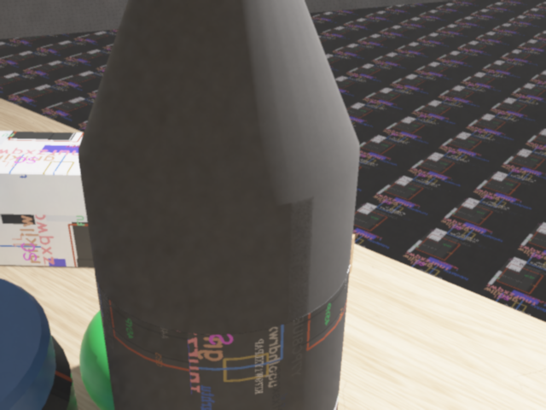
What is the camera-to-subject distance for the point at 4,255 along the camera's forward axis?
0.446 metres

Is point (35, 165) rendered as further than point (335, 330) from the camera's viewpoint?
Yes

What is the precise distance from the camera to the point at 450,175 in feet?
6.222

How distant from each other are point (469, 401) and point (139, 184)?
0.262 meters

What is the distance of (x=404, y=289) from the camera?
43.4cm

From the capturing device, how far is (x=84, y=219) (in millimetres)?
430

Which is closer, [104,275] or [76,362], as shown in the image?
[104,275]

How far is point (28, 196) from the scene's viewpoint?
16.63 inches

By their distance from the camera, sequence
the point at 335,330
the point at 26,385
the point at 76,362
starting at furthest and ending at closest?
the point at 76,362 > the point at 335,330 > the point at 26,385

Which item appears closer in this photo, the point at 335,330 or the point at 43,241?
the point at 335,330

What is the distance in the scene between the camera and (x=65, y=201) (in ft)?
1.389

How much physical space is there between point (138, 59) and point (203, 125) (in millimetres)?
22

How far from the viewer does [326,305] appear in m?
0.182

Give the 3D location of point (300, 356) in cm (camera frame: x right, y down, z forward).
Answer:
(0.8, 4.1, 18.3)

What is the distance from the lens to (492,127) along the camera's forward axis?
2.193 meters

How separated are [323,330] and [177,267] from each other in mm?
49

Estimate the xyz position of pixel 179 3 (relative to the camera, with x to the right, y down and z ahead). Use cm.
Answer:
(-2.0, -4.4, 14.7)

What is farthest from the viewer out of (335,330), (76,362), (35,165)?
(35,165)

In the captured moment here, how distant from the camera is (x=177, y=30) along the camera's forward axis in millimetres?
148

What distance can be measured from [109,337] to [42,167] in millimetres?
255

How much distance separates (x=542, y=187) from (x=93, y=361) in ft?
5.731

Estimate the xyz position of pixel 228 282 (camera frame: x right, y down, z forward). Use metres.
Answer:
(-0.011, 0.019, 0.162)

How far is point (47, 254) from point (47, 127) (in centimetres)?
24.0
